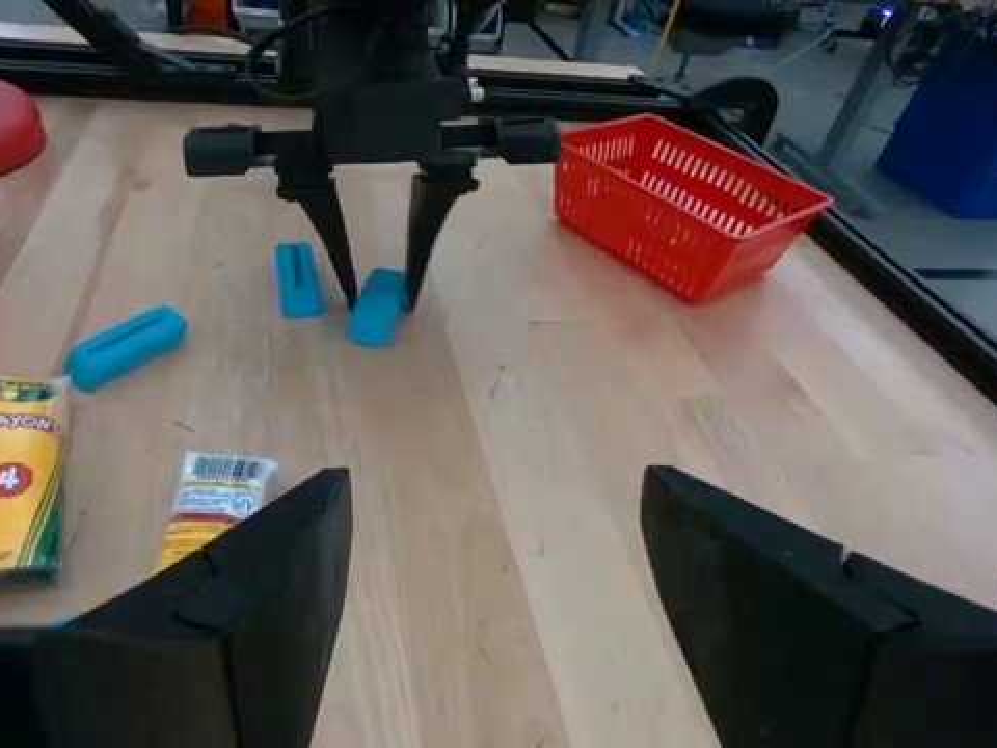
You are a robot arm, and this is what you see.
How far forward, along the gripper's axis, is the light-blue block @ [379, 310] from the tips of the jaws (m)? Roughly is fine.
0.25 metres
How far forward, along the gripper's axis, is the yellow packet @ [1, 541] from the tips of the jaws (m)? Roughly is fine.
0.10 metres
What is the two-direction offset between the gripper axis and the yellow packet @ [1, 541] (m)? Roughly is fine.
0.16 metres to the left, 0.07 metres down
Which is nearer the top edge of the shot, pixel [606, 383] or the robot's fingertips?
pixel [606, 383]
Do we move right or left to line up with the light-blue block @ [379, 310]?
left
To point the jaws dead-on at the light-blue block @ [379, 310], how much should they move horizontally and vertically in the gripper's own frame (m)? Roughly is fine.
0.04 metres to the left, 0.04 metres down
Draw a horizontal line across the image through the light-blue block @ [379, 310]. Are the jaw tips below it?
yes
